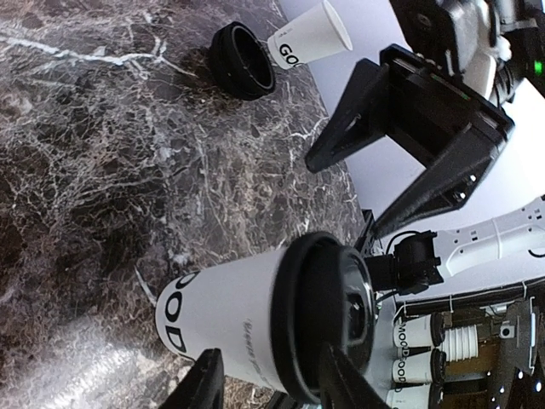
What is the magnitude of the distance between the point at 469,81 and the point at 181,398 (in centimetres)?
21.2

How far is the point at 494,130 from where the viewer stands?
12.1 centimetres

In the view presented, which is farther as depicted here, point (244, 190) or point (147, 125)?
point (244, 190)

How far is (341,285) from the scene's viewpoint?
0.371 ft

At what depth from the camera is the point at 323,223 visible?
419 mm

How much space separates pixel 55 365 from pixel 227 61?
0.277 metres

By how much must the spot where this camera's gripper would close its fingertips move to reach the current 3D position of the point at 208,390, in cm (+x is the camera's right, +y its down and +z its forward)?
(-1.9, 0.0, -2.0)

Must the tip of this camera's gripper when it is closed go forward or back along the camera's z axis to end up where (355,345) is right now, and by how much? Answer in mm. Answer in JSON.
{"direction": "forward", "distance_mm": 28}

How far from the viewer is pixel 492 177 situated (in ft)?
1.654

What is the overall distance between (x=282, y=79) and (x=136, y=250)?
34.4 cm

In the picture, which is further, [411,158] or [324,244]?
[411,158]

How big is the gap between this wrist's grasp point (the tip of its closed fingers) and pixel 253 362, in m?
0.028

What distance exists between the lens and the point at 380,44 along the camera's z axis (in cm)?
52.1

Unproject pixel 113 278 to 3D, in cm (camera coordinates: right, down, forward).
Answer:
(-9.2, 4.4, 15.8)

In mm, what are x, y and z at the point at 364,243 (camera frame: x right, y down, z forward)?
(194, 73, 544)

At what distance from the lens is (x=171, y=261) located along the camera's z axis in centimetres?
19.8

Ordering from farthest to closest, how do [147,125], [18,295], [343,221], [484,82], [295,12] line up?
[295,12] > [343,221] > [147,125] > [484,82] > [18,295]

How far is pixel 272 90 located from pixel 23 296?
0.290 meters

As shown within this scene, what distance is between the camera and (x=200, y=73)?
0.265 m

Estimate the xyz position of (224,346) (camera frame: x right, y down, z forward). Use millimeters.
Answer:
(-19, 67, 127)

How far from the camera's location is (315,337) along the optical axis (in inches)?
4.18

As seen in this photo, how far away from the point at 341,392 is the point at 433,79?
16.9 cm

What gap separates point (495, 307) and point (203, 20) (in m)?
0.842

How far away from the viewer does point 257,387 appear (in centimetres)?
23.4

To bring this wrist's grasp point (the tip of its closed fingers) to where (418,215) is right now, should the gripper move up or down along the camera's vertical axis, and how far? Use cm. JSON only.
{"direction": "up", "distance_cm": 4.8}

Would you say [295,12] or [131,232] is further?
[295,12]

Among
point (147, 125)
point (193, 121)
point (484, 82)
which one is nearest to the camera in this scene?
point (484, 82)
